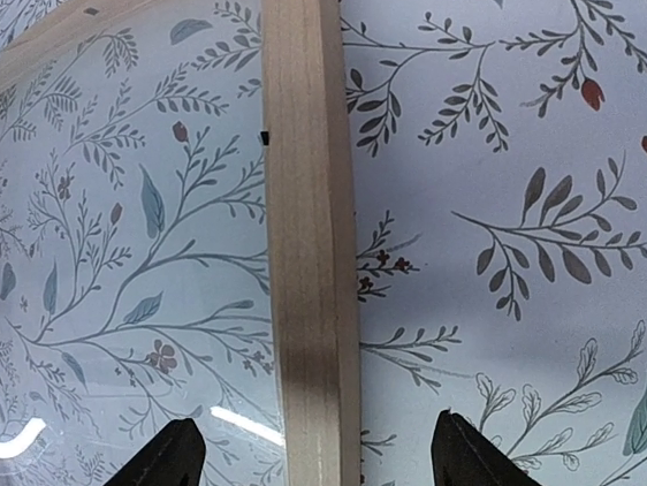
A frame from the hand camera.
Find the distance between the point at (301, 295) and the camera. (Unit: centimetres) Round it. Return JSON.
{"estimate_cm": 12}
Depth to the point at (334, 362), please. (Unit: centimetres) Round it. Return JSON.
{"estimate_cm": 11}
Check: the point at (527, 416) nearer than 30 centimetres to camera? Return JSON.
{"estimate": true}
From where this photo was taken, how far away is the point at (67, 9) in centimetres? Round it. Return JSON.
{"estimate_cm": 16}
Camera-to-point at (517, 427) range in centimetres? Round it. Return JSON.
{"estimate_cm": 11}
